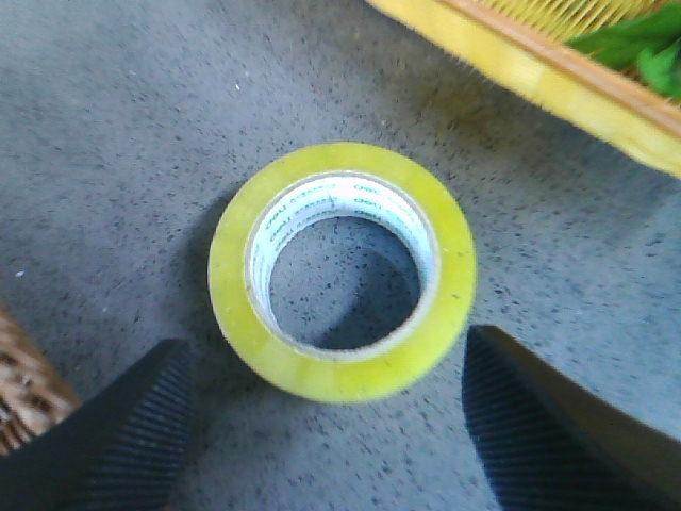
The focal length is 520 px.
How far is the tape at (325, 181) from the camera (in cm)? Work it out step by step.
True size ≈ 11.2 cm
Edge pixels: (249, 365), (435, 179)
Apparent size = √((435 − 249)² + (365 − 179)²) = 263 px
Depth = focal length × true size / apparent size = 520 × 11.2 / 263 = 22.1 cm
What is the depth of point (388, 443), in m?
0.24
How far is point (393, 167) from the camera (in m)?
0.23
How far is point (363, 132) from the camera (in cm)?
28.9
